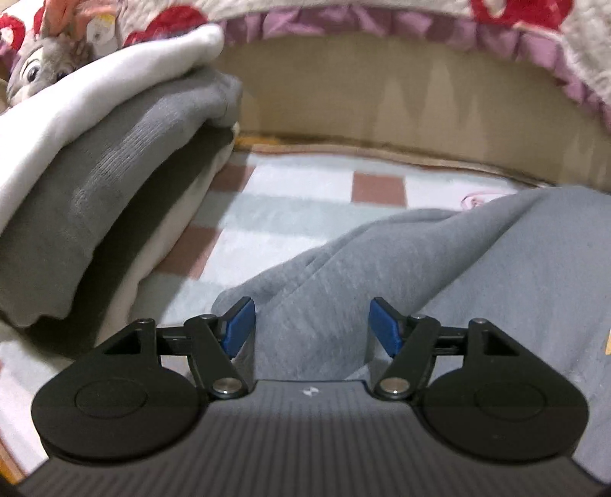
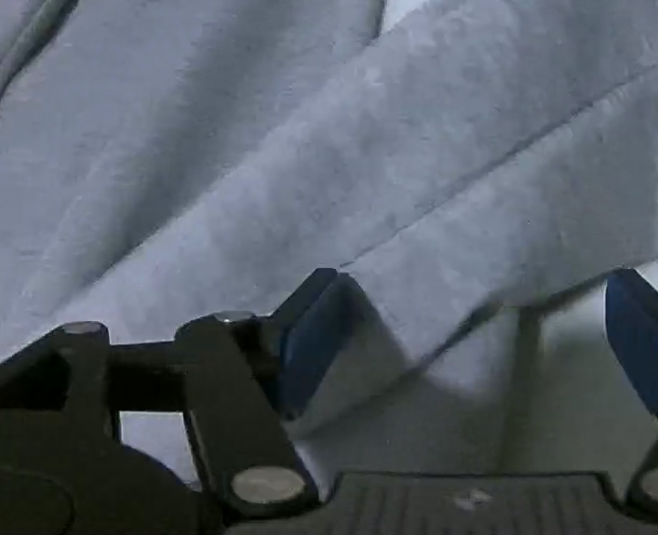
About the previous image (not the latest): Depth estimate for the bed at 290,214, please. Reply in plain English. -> The bed at 290,214 is at a depth of 13.3 inches.
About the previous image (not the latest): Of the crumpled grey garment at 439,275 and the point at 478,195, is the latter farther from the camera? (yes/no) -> Yes.
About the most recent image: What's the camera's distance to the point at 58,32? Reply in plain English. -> The point at 58,32 lies at roughly 15.1 inches from the camera.
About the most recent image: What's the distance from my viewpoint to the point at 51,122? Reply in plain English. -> The distance between the lens and the point at 51,122 is 13.8 inches.
